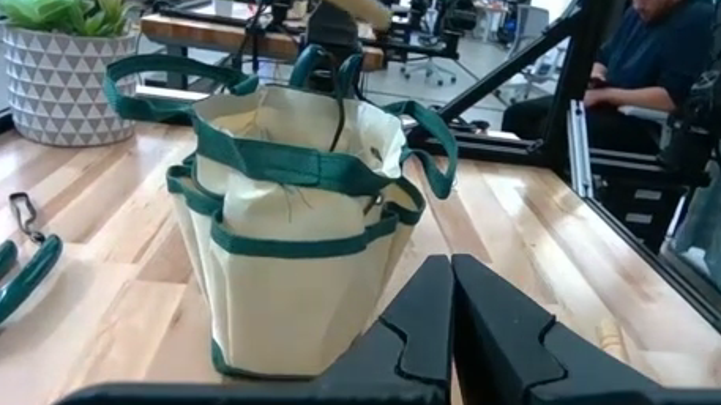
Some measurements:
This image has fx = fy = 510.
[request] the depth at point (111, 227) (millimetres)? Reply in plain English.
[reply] Somewhere near 467 millimetres.
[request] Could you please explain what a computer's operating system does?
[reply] It manages the computer's hardware and lets other programs run on it.
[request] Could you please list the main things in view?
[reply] Bag, potted plant, pruning shears, gripper, table, person
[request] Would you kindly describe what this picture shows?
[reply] A cream-coloured bag with green trim stands on a wooden tabletop near a black gripper, with a potted plant to the left and a seated person in the background.
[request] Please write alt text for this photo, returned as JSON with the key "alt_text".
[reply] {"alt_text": "A cream and green bag on a wooden table in front of a robot gripper, with a potted plant to the left"}
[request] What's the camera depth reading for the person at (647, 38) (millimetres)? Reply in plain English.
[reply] Roughly 2050 millimetres from the viewpoint.
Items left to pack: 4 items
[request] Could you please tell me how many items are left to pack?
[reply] 4 items
